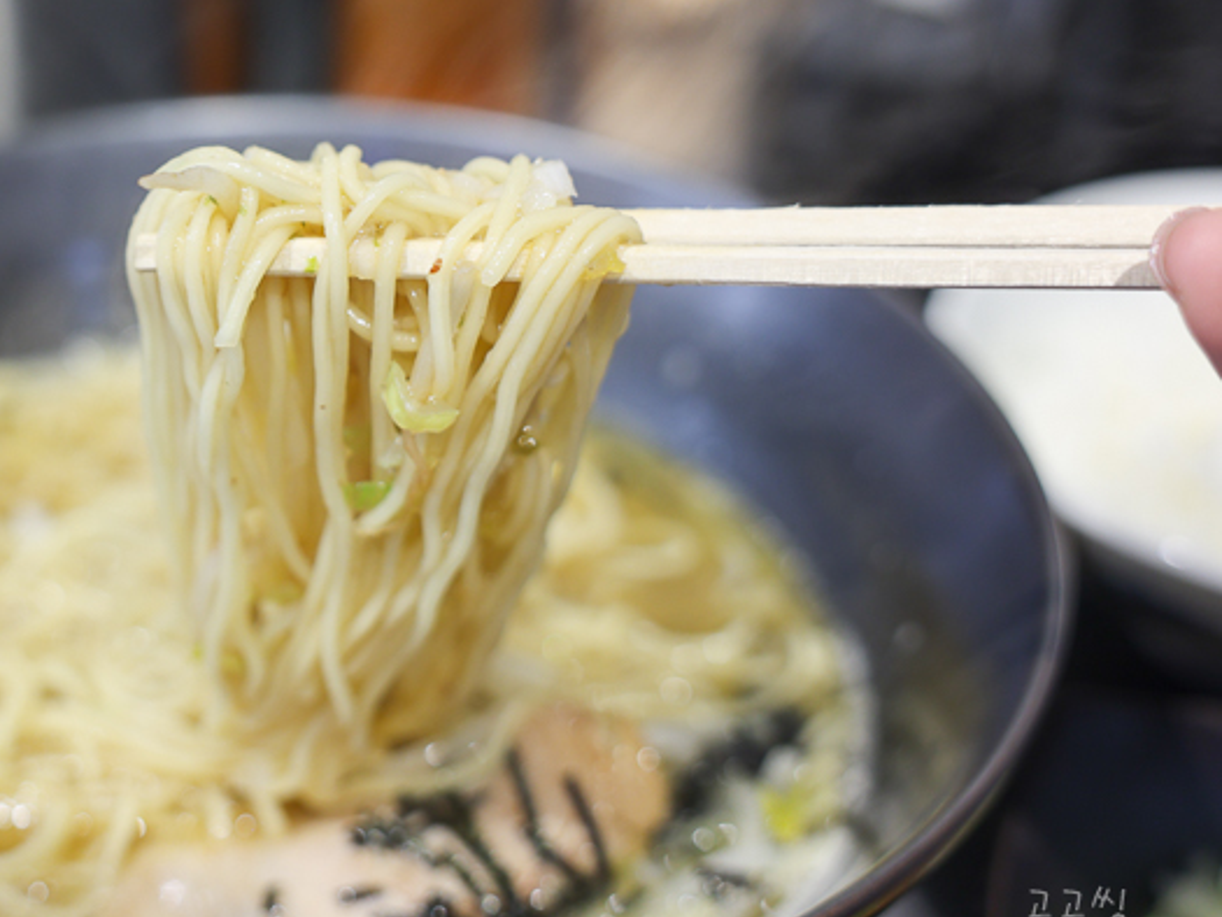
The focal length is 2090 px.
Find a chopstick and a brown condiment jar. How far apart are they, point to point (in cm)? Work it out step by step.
Chopstick: at (839, 243), depth ≈ 26.3 cm
Brown condiment jar: at (441, 15), depth ≈ 49.8 cm
Offset in the image plane ≈ 7.6 cm
Depth offset = 49.8 - 26.3 = 23.5 cm
Straight-line distance = sqrt(offset in the image plane^2 + depth offset^2) = sqrt(7.6^2 + 23.5^2) = 24.7 cm
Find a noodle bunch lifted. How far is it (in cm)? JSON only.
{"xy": [364, 422], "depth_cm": 28.4}
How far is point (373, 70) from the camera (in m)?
0.49
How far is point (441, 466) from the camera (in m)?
0.28
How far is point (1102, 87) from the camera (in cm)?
50.4
